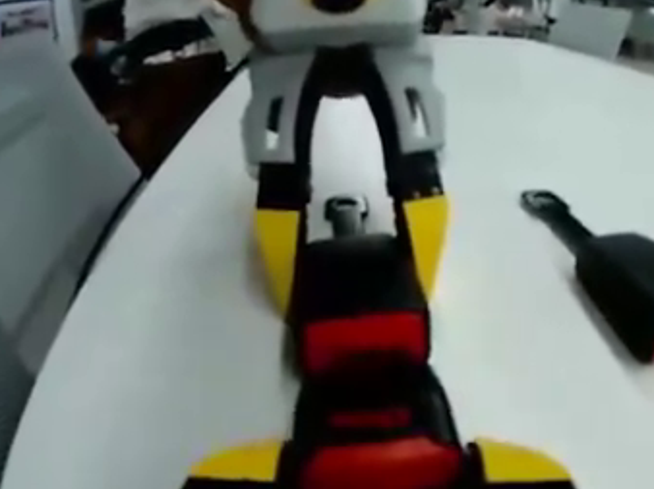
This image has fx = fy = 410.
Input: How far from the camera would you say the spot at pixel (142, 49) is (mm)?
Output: Approximately 1004 mm
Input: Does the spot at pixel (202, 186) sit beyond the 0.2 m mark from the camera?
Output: Yes
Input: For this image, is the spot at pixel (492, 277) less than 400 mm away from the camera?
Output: Yes
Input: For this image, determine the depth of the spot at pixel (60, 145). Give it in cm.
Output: Approximately 28.9 cm
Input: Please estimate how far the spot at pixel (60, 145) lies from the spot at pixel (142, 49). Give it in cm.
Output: Approximately 92.0 cm
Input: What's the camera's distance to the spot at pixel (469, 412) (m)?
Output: Approximately 0.133 m
